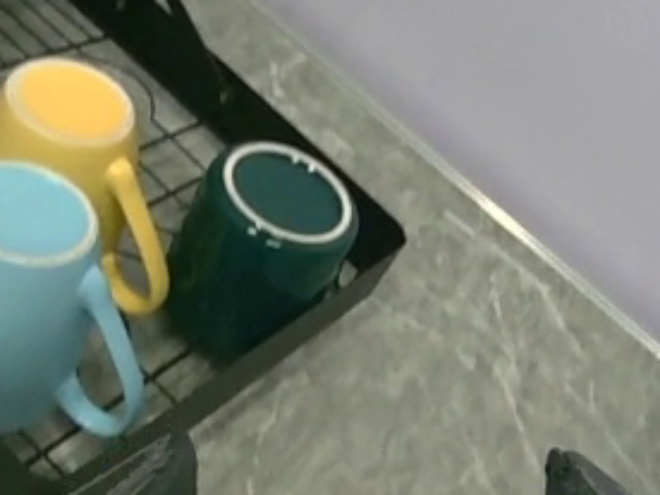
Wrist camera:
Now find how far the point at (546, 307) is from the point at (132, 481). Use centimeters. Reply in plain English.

The point at (546, 307) lies at a distance from the point at (132, 481) of about 60.8 cm.

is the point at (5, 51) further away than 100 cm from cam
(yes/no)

No

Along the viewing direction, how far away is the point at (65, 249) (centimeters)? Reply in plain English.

From the viewpoint of this photo, the point at (65, 249) is 38.6 cm away.

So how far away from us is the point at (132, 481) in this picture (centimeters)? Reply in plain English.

Looking through the camera, the point at (132, 481) is about 12.3 cm away.

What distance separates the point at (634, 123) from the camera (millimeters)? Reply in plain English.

The distance between the lens and the point at (634, 123) is 722 mm.

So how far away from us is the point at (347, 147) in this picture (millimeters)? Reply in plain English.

Relative to the camera, the point at (347, 147) sits at a depth of 732 mm.

